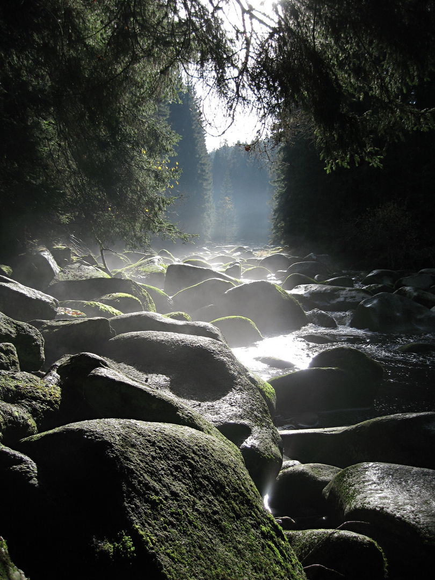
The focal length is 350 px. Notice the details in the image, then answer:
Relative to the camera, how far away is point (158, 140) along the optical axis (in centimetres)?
891

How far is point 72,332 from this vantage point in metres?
4.16

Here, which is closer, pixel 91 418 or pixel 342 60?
pixel 91 418

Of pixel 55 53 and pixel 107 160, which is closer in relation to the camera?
pixel 55 53

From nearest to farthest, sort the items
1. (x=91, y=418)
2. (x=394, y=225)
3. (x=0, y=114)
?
(x=91, y=418) < (x=0, y=114) < (x=394, y=225)

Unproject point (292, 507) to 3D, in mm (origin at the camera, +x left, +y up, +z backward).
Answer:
(-649, -1887, -3076)

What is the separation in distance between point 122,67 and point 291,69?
2103 mm

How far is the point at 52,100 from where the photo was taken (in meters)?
4.83

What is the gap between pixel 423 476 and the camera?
280 cm

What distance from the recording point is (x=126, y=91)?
4.80 metres

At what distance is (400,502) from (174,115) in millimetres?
48234

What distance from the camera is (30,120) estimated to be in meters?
5.57

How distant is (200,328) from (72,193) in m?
4.35

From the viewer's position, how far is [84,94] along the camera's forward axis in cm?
458

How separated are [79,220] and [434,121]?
7.22 metres

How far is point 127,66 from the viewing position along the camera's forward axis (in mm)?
4211

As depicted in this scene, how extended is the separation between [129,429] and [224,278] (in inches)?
418

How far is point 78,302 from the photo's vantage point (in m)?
6.50

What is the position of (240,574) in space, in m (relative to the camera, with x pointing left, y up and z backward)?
(-0.10, -1.20, -1.49)

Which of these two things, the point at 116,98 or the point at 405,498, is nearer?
the point at 405,498

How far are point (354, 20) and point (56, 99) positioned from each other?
3.71 metres

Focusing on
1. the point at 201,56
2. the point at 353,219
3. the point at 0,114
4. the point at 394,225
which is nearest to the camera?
the point at 201,56

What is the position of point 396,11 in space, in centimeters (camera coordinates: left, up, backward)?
(-173, 271, -344)
